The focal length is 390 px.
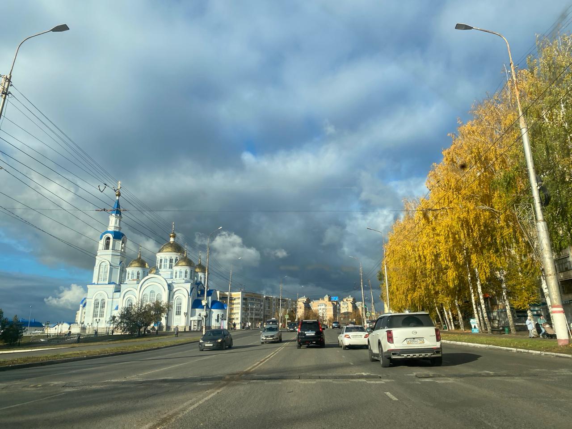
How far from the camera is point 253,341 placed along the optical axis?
39562mm

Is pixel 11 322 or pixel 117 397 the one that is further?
pixel 11 322

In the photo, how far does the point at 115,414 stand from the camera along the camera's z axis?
7.02m

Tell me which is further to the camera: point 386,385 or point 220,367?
point 220,367

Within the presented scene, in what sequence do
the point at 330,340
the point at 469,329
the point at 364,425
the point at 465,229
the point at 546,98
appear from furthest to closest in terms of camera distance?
the point at 469,329
the point at 330,340
the point at 465,229
the point at 546,98
the point at 364,425

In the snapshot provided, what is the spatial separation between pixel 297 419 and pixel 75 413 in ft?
13.7

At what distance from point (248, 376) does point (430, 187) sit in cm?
2668

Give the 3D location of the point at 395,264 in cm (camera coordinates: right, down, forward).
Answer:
(1273, 583, 4547)

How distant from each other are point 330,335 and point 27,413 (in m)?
45.3

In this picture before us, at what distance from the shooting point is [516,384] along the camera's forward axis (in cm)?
920

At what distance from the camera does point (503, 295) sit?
30125 mm

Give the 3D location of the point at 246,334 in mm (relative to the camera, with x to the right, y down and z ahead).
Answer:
(-6201, 18956, 62125)

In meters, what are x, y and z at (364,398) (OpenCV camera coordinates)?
(1.61, 3.75, 7.99)

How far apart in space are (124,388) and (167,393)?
1770 mm

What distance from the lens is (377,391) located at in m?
8.70

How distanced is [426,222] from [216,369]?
75.7ft

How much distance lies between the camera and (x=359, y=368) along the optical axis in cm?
1366

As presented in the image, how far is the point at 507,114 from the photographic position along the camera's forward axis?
88.8ft

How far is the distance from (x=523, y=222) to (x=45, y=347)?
42.4m

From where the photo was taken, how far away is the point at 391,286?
49.2 meters

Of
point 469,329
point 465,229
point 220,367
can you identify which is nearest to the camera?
point 220,367

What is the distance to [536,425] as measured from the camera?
18.5ft

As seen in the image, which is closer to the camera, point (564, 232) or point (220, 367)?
point (220, 367)
